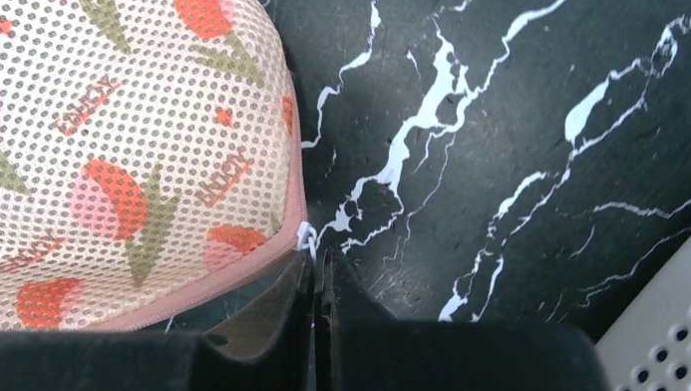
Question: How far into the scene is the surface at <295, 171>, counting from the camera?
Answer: 14.5cm

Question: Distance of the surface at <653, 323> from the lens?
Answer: 16.7cm

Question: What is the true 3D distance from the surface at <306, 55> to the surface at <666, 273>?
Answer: 17.3cm

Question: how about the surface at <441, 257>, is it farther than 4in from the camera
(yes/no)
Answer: yes

